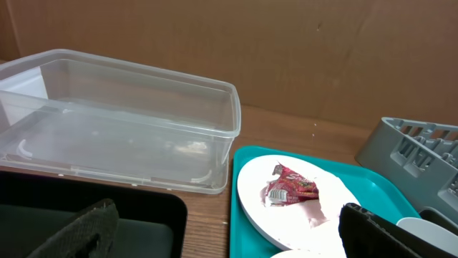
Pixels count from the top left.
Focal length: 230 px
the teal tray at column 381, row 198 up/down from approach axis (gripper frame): Down 0.21 m.
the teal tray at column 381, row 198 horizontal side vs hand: Right.
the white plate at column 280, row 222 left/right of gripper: Right.
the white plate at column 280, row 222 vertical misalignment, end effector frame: Down 0.17 m.
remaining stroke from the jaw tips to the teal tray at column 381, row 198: 0.24 m.
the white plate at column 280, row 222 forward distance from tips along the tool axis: 0.15 m.
